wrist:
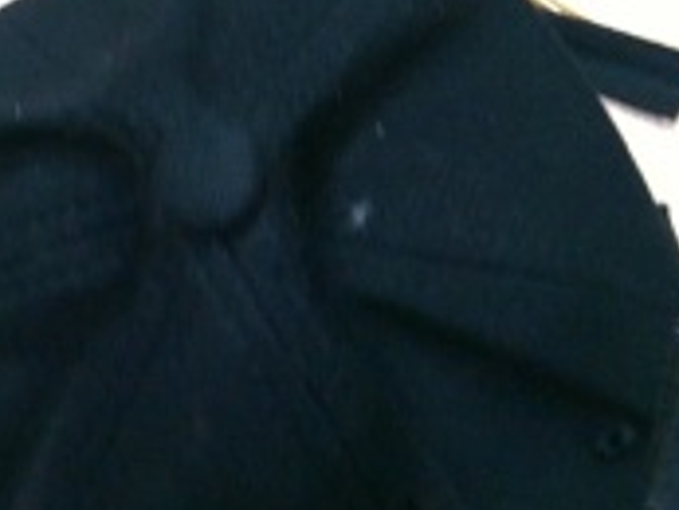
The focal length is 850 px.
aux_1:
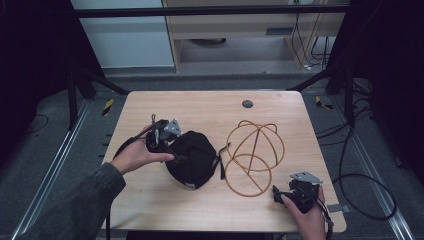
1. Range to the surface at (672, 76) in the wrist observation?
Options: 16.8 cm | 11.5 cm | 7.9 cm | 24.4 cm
24.4 cm
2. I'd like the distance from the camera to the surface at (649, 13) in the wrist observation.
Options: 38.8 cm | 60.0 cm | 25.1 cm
25.1 cm
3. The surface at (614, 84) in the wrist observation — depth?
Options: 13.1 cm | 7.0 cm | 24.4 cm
24.4 cm
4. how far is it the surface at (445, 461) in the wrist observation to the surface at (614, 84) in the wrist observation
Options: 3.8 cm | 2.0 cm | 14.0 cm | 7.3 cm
14.0 cm
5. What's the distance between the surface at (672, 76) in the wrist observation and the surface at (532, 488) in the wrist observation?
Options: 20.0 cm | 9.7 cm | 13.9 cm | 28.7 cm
13.9 cm
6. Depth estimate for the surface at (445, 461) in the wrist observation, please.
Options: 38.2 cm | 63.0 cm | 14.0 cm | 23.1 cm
14.0 cm
